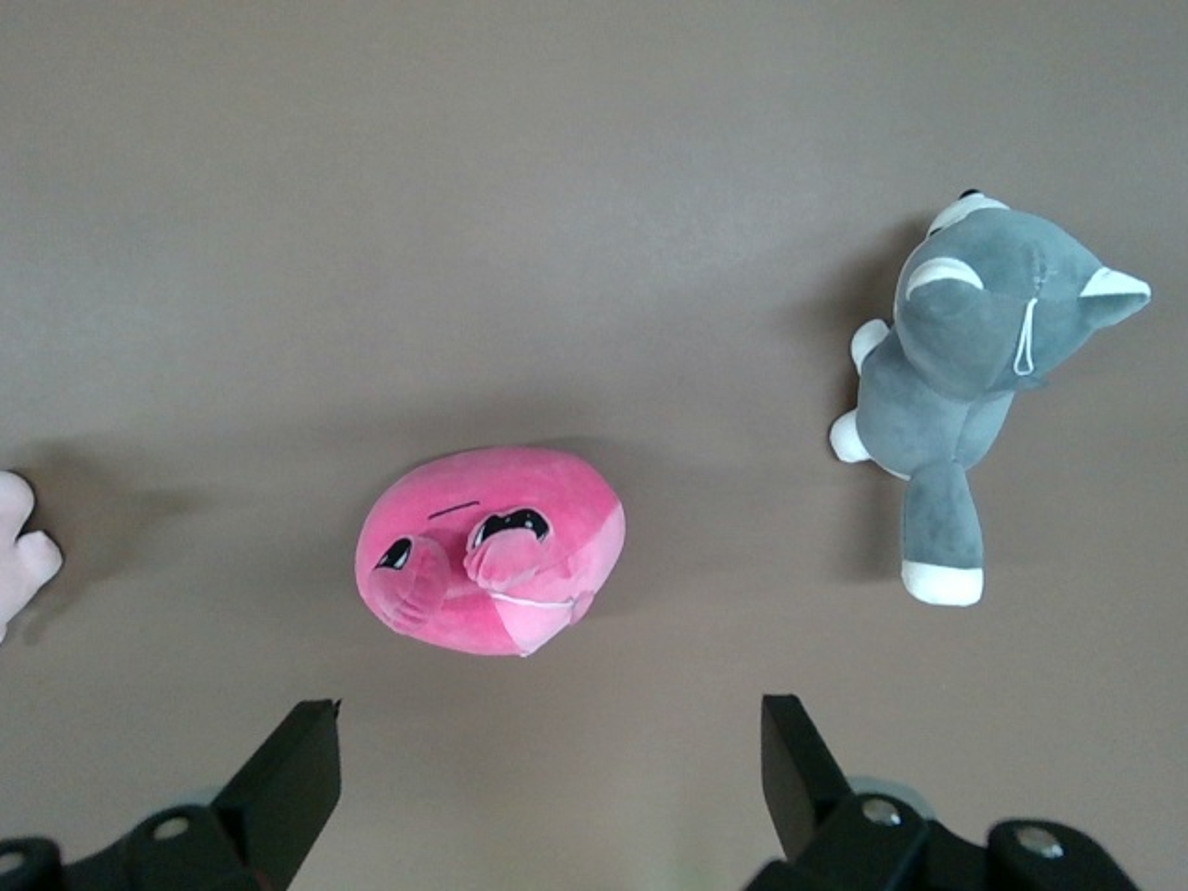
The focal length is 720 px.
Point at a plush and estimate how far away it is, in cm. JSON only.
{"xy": [489, 548], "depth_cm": 39.3}
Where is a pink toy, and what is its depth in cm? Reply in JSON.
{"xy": [30, 557], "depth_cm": 56.1}
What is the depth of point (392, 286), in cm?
55.0
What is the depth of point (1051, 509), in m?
0.59
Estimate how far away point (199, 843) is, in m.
0.10
